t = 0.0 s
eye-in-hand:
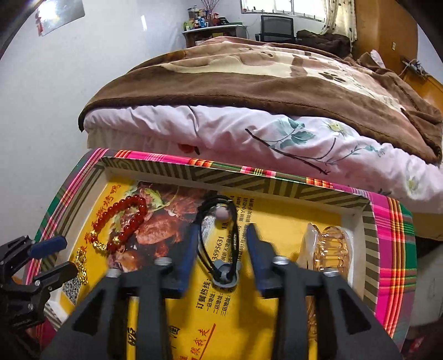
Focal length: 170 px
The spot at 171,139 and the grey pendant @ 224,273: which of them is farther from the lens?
The spot at 171,139

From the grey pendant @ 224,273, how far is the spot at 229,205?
6.1 cm

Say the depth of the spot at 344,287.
5.2 cm

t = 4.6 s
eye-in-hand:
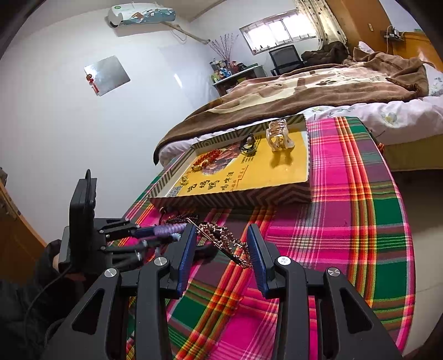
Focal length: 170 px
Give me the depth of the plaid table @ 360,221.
13.2 cm

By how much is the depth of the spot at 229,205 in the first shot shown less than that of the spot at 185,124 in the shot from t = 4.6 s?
80.8 cm

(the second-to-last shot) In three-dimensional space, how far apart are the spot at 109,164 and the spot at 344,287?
26.7 cm

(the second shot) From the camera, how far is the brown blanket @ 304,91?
68.9 cm

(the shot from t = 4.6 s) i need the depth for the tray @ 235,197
23.0 cm

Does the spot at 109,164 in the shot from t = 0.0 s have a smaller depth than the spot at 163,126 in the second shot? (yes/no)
Yes

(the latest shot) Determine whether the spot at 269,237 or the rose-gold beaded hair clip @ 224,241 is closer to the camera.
The rose-gold beaded hair clip @ 224,241

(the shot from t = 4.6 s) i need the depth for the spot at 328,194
18.3 cm

